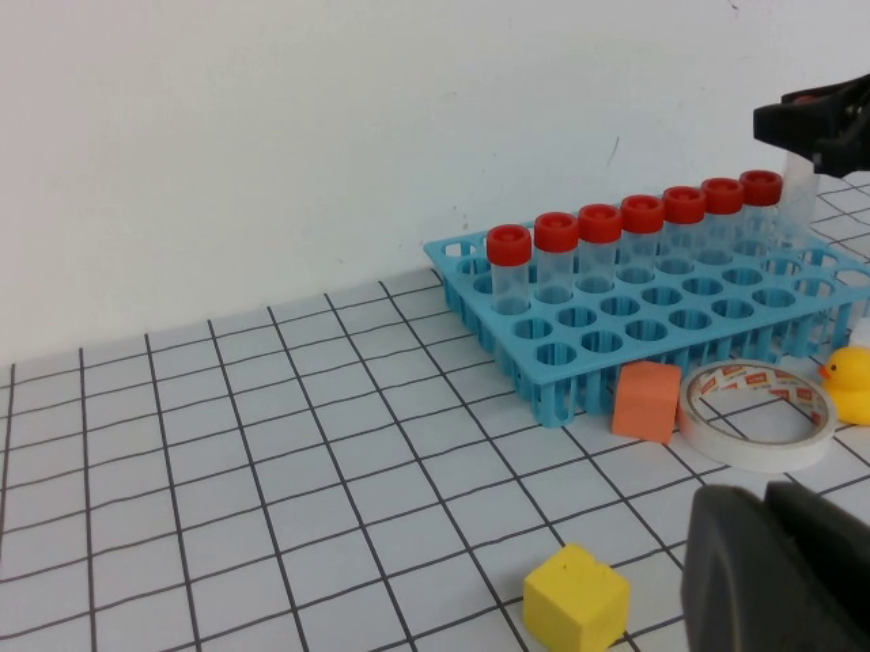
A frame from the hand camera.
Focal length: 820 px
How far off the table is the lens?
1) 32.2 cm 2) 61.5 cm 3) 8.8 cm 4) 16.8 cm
1) 32.2 cm
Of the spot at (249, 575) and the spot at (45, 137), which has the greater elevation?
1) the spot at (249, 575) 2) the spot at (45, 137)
2) the spot at (45, 137)
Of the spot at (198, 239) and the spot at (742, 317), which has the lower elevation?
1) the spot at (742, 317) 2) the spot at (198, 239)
1) the spot at (742, 317)
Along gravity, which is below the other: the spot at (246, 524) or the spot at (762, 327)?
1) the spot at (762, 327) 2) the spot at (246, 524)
2) the spot at (246, 524)
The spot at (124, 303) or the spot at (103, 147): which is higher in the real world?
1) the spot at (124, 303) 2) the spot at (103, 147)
2) the spot at (103, 147)
